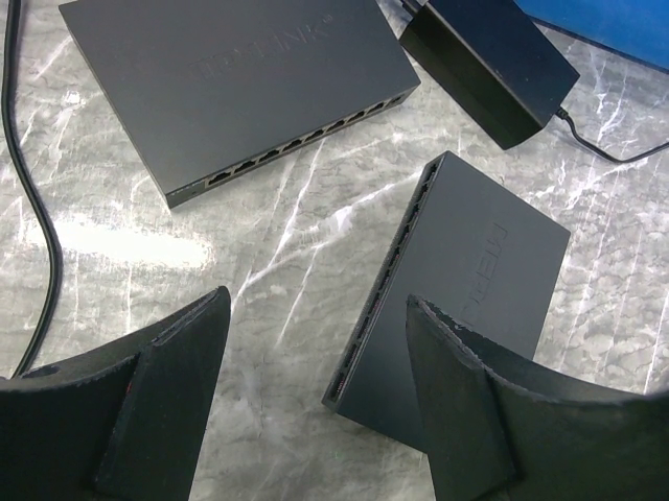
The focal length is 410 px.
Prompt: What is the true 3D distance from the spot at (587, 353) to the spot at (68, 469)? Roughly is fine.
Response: About 309 mm, straight-line.

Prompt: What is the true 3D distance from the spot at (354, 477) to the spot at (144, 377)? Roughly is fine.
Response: About 173 mm, straight-line.

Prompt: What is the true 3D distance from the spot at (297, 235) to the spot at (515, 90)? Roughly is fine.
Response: About 160 mm, straight-line.

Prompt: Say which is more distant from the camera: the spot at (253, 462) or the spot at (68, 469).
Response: My answer is the spot at (253, 462).

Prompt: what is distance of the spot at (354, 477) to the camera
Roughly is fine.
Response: 219 mm from the camera.

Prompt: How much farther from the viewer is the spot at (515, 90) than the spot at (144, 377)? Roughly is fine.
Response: 164 mm.

